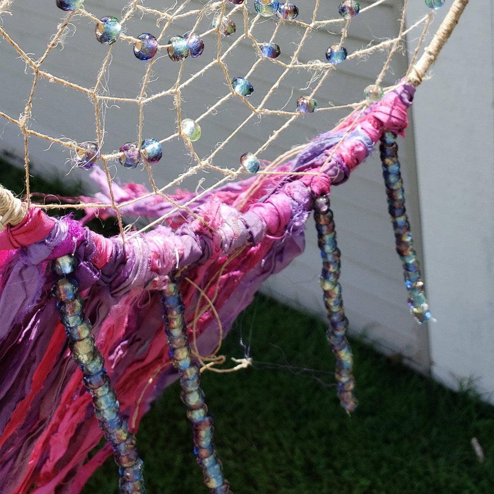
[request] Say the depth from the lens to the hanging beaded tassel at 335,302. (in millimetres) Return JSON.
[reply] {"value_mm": 483}
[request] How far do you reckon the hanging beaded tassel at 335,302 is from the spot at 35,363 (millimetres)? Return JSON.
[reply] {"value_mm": 163}
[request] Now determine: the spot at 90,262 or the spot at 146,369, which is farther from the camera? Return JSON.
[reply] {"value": "spot at 146,369"}
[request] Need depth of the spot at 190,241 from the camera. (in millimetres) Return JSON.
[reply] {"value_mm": 403}
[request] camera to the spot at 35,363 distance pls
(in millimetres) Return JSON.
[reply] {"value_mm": 388}
